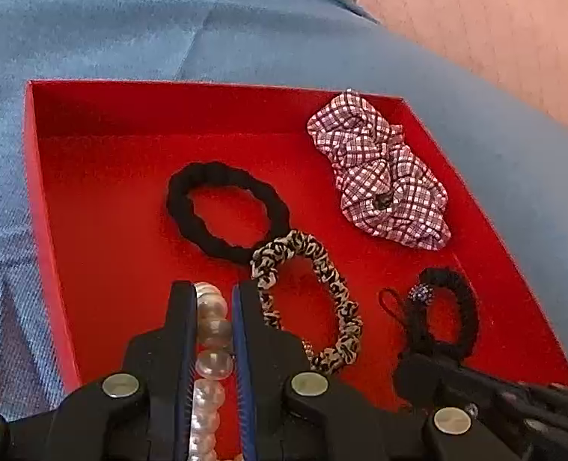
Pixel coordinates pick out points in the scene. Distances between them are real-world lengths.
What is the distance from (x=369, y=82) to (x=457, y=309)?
207 mm

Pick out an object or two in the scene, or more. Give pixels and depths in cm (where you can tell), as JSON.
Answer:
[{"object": "red tray", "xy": [107, 192], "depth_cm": 19.0}, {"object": "pearl bracelet", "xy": [213, 376]}]

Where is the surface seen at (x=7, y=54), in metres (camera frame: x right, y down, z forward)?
(-0.148, -0.094, 0.203)

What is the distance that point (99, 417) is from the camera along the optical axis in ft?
0.232

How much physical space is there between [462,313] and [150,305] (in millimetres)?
172

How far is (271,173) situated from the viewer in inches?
9.63

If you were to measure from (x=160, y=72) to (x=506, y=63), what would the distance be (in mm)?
495

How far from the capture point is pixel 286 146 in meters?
0.263

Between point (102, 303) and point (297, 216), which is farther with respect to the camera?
point (297, 216)

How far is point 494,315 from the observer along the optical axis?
0.259m

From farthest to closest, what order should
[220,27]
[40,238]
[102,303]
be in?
1. [220,27]
2. [102,303]
3. [40,238]

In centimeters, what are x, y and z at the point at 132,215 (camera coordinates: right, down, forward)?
(-6.5, -0.6, 19.0)

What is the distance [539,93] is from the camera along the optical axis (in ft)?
1.898

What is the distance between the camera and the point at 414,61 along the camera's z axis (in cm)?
44.9

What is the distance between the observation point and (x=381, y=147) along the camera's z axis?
0.834 feet

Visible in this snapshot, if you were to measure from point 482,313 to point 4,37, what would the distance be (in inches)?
12.70

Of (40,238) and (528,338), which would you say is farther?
(528,338)

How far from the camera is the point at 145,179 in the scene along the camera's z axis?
20.4cm
